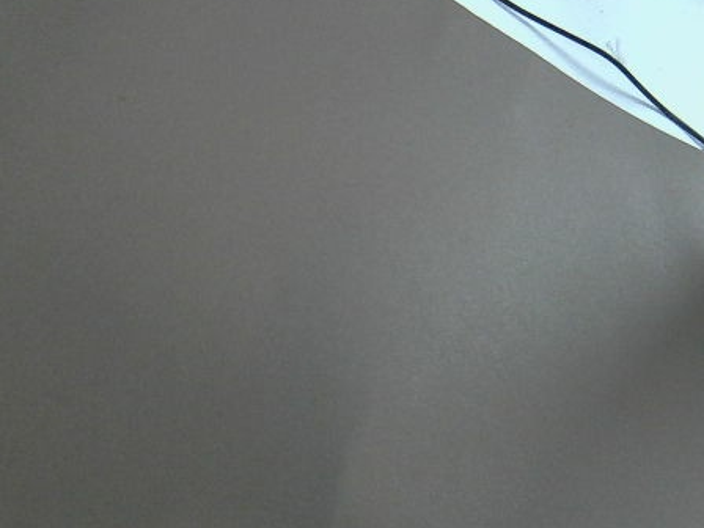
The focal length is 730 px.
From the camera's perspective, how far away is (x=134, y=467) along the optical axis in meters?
0.187

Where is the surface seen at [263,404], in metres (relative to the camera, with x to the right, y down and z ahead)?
(-0.025, 0.040, 0.206)

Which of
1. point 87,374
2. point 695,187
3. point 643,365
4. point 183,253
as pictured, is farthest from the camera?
point 695,187

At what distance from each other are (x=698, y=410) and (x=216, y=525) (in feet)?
0.584

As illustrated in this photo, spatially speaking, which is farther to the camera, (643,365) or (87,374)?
(643,365)

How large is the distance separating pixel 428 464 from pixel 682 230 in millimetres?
154

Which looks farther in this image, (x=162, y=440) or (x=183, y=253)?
(x=183, y=253)

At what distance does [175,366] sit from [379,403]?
61 millimetres

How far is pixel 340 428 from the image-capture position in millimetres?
211

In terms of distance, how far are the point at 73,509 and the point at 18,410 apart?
0.093ft

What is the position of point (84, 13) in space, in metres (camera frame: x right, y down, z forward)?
(-0.084, -0.078, 0.235)

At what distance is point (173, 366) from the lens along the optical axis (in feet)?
0.660

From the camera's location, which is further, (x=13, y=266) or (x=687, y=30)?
(x=687, y=30)

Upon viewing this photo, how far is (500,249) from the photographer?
0.844ft

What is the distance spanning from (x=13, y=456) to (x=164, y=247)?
6.9 centimetres

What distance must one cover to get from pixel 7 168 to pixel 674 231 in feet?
0.792

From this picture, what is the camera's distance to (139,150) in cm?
22.3

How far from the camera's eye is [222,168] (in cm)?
23.0

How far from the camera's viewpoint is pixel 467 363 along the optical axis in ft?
0.769

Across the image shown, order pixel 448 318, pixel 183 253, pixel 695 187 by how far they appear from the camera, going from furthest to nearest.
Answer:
pixel 695 187 > pixel 448 318 > pixel 183 253

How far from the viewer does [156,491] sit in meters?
0.187

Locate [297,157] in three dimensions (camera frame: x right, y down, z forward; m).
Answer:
(-0.018, -0.035, 0.242)

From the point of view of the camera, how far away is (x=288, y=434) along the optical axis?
0.205 m
